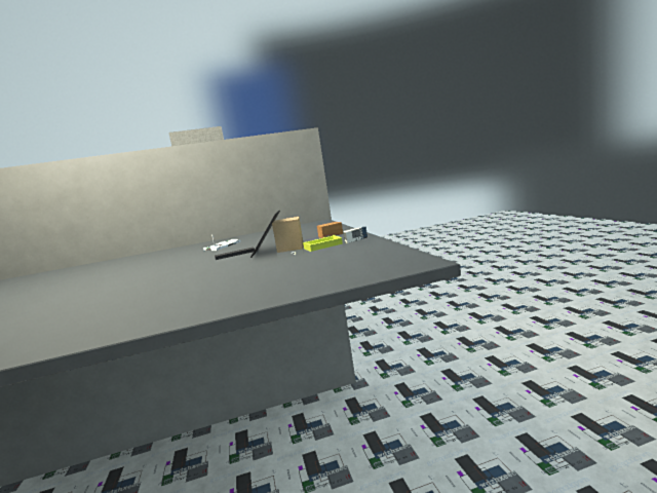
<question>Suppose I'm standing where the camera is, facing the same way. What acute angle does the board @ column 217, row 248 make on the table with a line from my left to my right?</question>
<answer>61 degrees.</answer>
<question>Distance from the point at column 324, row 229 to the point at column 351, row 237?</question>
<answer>172 millimeters.</answer>
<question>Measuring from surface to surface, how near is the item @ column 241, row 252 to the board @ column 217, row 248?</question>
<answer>174 millimeters.</answer>
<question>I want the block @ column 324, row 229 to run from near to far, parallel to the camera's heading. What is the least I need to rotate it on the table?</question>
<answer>66 degrees.</answer>
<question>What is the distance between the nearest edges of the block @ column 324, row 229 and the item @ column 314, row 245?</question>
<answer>100 millimeters.</answer>
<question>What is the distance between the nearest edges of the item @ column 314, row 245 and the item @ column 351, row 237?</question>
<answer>11 millimeters.</answer>
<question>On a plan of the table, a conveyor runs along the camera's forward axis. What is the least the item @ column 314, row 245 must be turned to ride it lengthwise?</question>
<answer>68 degrees.</answer>
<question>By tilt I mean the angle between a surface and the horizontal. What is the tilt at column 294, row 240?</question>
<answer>90 degrees.</answer>
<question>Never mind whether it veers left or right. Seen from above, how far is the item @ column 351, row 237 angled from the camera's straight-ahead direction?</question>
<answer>59 degrees.</answer>
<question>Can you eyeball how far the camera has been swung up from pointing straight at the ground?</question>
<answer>78 degrees.</answer>
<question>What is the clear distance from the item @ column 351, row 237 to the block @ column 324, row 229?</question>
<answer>150 millimeters.</answer>
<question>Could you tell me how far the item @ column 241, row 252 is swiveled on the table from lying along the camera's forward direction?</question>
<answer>71 degrees.</answer>
